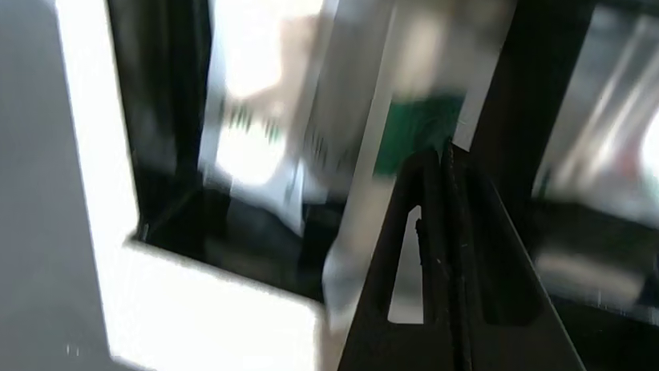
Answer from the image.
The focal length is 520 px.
**Estimate the distance between the camera and point (278, 177). Report lengths in cm.**
19.4 cm

**I want to know how far point (597, 319) is from point (556, 270). Report lengths in cm.**
2.6 cm

**Need depth of point (205, 80) from the camera. Report lengths in cm.**
18.8 cm

**At what distance from the camera does point (658, 167) appear? Report lengths in cm.**
14.7 cm

**Give the depth of point (309, 42) relative to the camera. Report lengths in cm.**
15.9 cm

**Tell me how far into the scene point (597, 319) sits, measured from the camera. Report lengths in cm.**
18.9 cm

**Need depth of point (300, 104) from the camera. Report lengths in cm.**
17.1 cm

